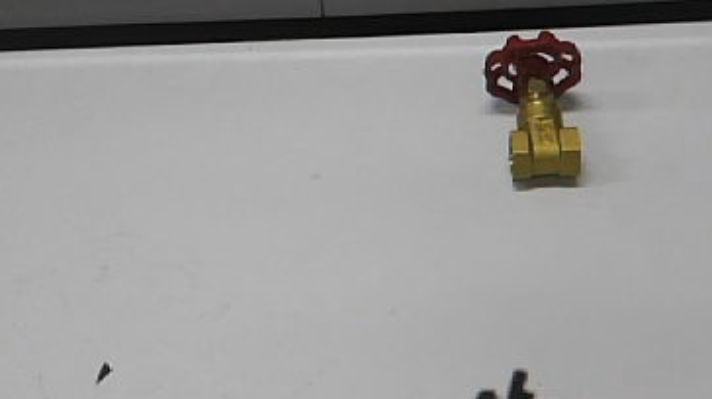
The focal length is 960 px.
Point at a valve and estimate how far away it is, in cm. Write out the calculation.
Position in the image: (533, 71)
Edge pixels: (532, 40), (535, 177)
Size in the image = sqrt((535 - 532)**2 + (177 - 40)**2) = 137 px
True size ~ 7.1 cm
Depth = focal length * true size / size in the image = 960 * 7.1 / 137 = 49.8 cm
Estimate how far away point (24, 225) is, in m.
0.46
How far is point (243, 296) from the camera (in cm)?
43.0
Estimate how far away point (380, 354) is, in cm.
40.8
